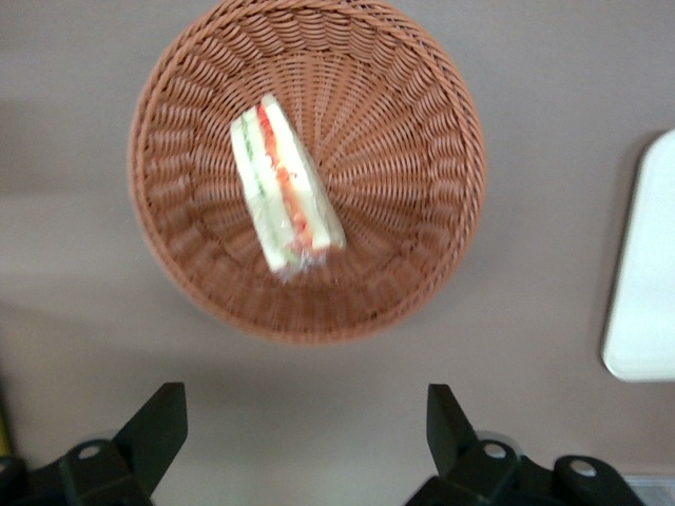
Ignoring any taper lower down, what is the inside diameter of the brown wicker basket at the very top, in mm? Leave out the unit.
275
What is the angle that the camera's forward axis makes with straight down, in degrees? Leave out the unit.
17
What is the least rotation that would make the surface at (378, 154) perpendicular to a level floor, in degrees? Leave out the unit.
86
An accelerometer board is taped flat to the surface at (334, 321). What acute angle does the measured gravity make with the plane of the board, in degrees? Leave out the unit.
34
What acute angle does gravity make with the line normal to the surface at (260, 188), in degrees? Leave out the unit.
45
